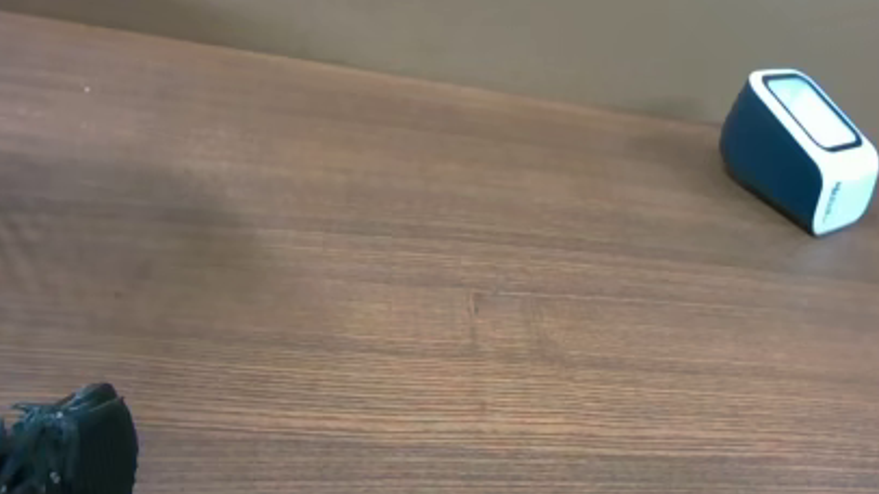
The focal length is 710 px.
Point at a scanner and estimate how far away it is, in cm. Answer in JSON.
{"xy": [804, 152], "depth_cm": 52.7}
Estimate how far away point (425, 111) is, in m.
0.566
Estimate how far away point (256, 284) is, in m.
0.352
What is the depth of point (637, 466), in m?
0.313
